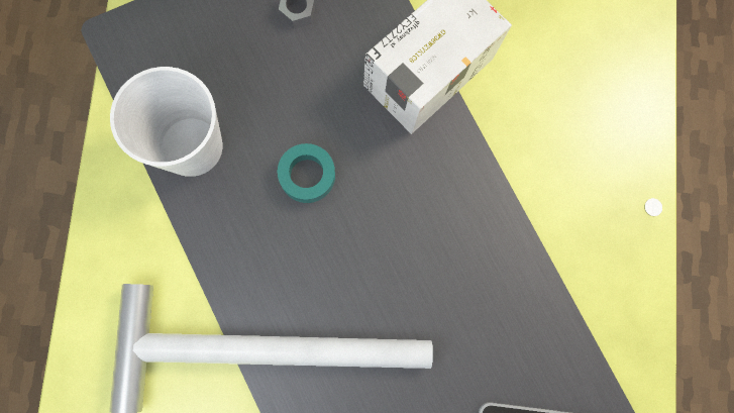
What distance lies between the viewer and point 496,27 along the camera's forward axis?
1.825 ft

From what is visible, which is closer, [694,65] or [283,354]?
[283,354]

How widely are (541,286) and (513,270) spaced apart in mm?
31

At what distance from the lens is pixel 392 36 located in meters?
0.552

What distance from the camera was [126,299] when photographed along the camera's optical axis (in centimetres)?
55.6

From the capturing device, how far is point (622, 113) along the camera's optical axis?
63.0 centimetres

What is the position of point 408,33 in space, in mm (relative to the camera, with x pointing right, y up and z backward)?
(37, 153, -553)

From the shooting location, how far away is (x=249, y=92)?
0.619 metres

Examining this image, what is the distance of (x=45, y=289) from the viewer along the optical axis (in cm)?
146.5

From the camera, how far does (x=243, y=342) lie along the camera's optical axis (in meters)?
0.554

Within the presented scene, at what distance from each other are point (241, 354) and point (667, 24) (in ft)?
1.785

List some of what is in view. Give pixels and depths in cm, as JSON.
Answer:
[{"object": "cup", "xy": [168, 121], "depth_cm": 59.7}, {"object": "hammer", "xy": [235, 349], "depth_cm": 55.1}]

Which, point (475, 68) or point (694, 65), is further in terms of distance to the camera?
point (694, 65)

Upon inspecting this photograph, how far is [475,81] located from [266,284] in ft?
0.949

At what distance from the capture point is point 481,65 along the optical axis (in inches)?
23.80

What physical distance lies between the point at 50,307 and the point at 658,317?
4.377 feet

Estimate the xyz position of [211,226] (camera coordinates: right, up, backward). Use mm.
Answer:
(-147, -19, -595)
